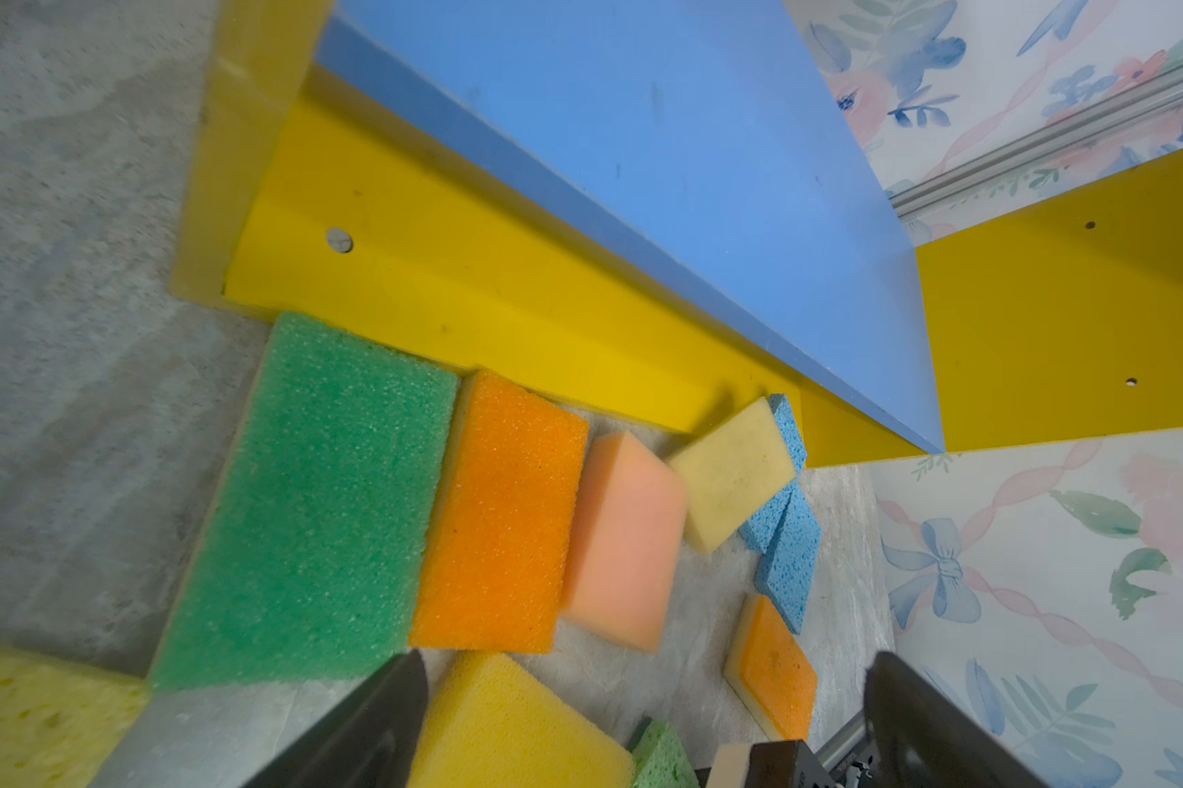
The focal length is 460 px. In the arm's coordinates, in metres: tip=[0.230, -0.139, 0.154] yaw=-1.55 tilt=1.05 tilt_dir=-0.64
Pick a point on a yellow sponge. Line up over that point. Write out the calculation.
Yellow sponge: pixel (512, 751)
Where the gripper would land: (396, 626)
Error right in the picture ≈ 0.054 m
Error up in the picture ≈ -0.052 m
Picture right, in the arm's axes = (cos(yaw), sin(yaw)) = (cos(-1.55), sin(-1.55)) = (0.021, -1.000)
Picture up, in the arm's axes = (-sin(yaw), cos(yaw)) = (1.000, 0.021)
Move = error right × picture right + error up × picture up = 0.054 × (0.021, -1.000) + (-0.052) × (1.000, 0.021) = (-0.051, -0.055) m
Target = tip + move = (0.230, -0.139) + (-0.051, -0.055) = (0.179, -0.194) m
Distance to move = √((-0.051)² + (-0.055)²) = 0.075 m
Lined up before the move (within 0.02 m)? 0.075 ≥ 0.02, so no
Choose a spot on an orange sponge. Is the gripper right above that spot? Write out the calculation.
Orange sponge: pixel (498, 535)
Where the gripper would land: (396, 626)
Error right in the picture ≈ 0.040 m
Error up in the picture ≈ 0.033 m
Picture right, in the arm's axes = (cos(yaw), sin(yaw)) = (cos(-1.55), sin(-1.55)) = (0.021, -1.000)
Picture up, in the arm's axes = (-sin(yaw), cos(yaw)) = (1.000, 0.021)
Move = error right × picture right + error up × picture up = 0.040 × (0.021, -1.000) + 0.033 × (1.000, 0.021) = (0.034, -0.039) m
Target = tip + move = (0.230, -0.139) + (0.034, -0.039) = (0.264, -0.178) m
Distance to move = √(0.034² + (-0.039)²) = 0.052 m
Lined up (within 0.02 m)? 0.052 ≥ 0.02, so no
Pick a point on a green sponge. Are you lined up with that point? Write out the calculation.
Green sponge: pixel (302, 586)
Where the gripper would land: (396, 626)
Error right in the picture ≈ -0.034 m
Error up in the picture ≈ 0.015 m
Picture right, in the arm's axes = (cos(yaw), sin(yaw)) = (cos(-1.55), sin(-1.55)) = (0.021, -1.000)
Picture up, in the arm's axes = (-sin(yaw), cos(yaw)) = (1.000, 0.021)
Move = error right × picture right + error up × picture up = -0.034 × (0.021, -1.000) + 0.015 × (1.000, 0.021) = (0.014, 0.034) m
Target = tip + move = (0.230, -0.139) + (0.014, 0.034) = (0.244, -0.105) m
Distance to move = √(0.014² + 0.034²) = 0.037 m
Lined up (within 0.02 m)? 0.037 ≥ 0.02, so no
